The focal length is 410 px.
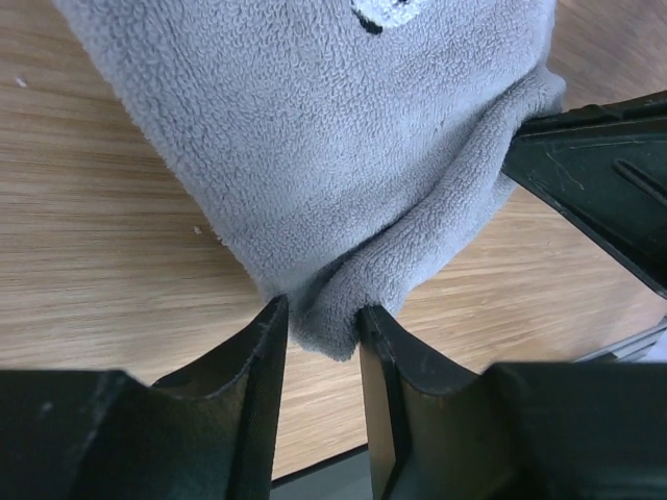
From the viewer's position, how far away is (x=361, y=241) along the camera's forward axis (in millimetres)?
140

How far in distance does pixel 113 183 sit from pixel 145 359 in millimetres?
63

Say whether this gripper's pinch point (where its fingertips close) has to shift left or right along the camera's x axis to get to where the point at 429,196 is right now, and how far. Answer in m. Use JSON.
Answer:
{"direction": "right", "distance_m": 0.037}

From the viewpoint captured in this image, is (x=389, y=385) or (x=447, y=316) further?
(x=447, y=316)

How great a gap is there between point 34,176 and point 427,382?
0.096 meters

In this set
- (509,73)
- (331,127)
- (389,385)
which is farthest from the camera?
(509,73)

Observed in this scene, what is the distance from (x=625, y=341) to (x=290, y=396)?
21.01 inches

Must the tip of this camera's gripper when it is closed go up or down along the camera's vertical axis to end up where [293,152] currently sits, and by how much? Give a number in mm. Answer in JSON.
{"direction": "up", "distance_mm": 47}

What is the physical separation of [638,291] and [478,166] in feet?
1.344

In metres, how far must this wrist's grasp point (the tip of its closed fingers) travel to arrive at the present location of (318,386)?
0.070

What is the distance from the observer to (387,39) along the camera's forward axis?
113 mm

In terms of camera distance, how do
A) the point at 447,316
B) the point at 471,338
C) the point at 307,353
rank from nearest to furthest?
the point at 307,353 → the point at 447,316 → the point at 471,338

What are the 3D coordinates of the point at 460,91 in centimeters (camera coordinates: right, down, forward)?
(4.1, -5.2, 13.3)

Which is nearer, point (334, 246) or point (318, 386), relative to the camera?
point (334, 246)

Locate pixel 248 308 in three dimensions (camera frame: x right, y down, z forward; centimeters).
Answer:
(-3.1, 2.0, 14.8)

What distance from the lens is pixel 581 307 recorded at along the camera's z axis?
1.179 ft

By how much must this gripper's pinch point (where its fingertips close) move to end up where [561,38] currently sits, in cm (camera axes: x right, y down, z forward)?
(9.5, -10.5, 1.4)

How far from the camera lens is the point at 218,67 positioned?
0.096 metres

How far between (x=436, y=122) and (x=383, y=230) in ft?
0.132

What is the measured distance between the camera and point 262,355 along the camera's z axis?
0.294 feet

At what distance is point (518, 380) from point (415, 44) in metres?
0.110

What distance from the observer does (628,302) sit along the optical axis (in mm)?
441

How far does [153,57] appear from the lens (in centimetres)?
8.8

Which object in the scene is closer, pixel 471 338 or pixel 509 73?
pixel 509 73

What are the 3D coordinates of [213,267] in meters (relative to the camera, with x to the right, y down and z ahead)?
(-0.039, 0.005, 0.131)

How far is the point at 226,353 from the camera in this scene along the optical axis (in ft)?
0.294

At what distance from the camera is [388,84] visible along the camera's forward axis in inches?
4.71
